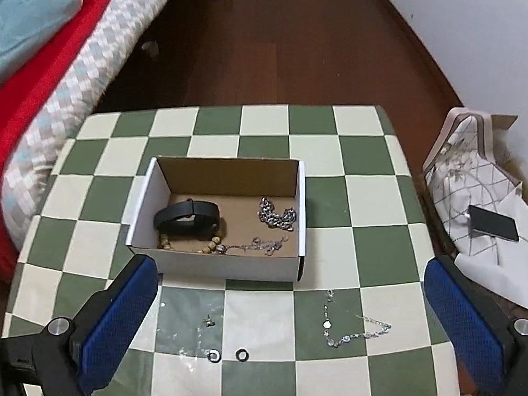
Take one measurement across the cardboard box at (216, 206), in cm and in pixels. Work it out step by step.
Real size ≈ 13.4 cm
Edge pixels: (214, 277), (218, 158)
Size in the image = √((218 - 214)² + (277 - 158)²) = 119 px
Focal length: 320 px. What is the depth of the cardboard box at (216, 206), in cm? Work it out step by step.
Distance from the camera = focal length × real size / size in the image = 320 × 13.4 / 119 = 36.0 cm
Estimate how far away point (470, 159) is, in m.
0.776
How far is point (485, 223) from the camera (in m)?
0.649
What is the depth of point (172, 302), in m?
0.316
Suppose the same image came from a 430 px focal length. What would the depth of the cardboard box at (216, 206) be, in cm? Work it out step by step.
Distance from the camera = focal length × real size / size in the image = 430 × 13.4 / 119 = 48.4 cm
